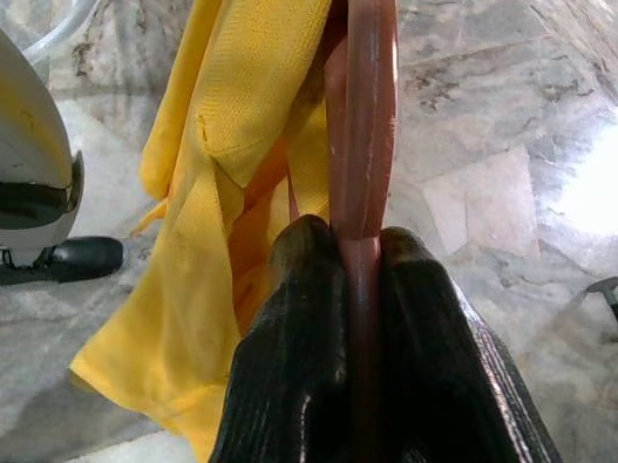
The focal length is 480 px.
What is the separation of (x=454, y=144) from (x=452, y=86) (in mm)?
180

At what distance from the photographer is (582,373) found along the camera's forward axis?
985mm

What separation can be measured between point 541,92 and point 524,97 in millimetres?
77

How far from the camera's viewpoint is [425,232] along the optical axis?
98.4 cm

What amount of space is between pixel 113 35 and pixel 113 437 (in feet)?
2.39

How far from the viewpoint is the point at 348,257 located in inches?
3.08

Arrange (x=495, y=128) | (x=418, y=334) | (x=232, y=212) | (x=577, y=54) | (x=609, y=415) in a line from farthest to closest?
(x=577, y=54)
(x=495, y=128)
(x=609, y=415)
(x=232, y=212)
(x=418, y=334)

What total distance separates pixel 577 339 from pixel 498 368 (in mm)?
1124

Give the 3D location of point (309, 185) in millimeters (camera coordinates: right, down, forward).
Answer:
(0, -12, 120)

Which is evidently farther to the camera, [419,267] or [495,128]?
[495,128]

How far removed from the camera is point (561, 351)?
98.9cm

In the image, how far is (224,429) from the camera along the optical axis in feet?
0.20

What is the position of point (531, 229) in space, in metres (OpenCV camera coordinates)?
(0.517, -0.006, 1.092)

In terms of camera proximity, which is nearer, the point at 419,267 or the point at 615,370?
the point at 419,267

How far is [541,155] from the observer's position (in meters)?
1.21

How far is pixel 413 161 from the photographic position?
104.9 centimetres

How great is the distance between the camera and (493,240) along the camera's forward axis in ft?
3.41

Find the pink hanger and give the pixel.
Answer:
(365, 101)
